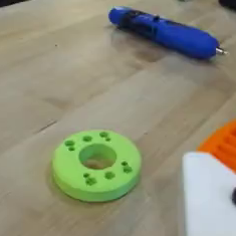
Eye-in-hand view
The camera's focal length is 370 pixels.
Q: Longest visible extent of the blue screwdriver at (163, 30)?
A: 21.6 centimeters
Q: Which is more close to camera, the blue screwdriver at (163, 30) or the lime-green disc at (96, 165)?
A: the lime-green disc
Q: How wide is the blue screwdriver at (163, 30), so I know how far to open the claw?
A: 4.6 centimeters
